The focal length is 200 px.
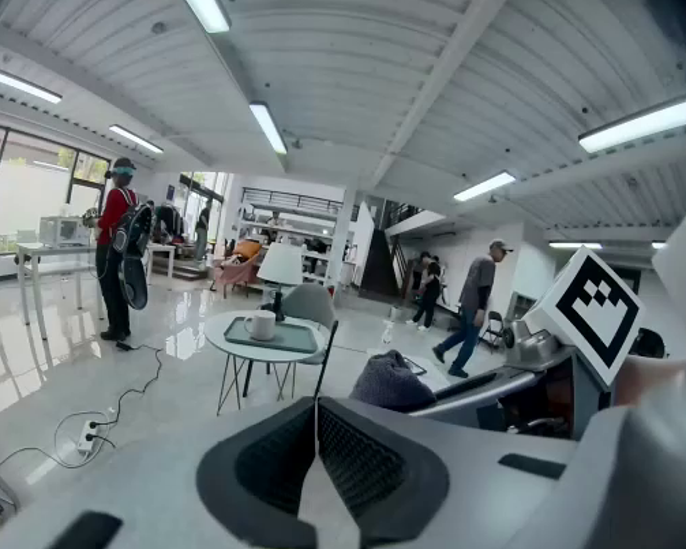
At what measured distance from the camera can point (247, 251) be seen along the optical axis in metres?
3.52

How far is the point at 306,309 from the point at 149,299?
2.47 meters

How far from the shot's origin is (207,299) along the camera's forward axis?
2780 mm

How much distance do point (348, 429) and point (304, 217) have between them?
4.57 meters

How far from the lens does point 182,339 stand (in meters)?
1.52

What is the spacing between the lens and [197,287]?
319.2 centimetres

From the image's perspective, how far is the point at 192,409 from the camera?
84.1 centimetres

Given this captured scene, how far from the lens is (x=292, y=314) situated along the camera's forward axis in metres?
1.45

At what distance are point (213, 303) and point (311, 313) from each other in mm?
2100

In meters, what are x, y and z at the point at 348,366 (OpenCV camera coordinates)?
(0.071, 0.928, 1.961)

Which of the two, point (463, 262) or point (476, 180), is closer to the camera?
point (476, 180)

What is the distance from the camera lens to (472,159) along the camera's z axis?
2616 mm

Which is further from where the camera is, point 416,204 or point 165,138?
point 416,204

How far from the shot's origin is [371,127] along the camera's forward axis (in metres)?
2.54

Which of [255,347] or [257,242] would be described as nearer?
[255,347]

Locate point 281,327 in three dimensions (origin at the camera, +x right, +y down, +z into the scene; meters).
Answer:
(-0.267, 0.229, 0.852)

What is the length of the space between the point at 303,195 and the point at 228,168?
182.8cm

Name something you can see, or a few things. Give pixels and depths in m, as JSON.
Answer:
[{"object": "mug", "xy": [262, 325], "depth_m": 0.645}]
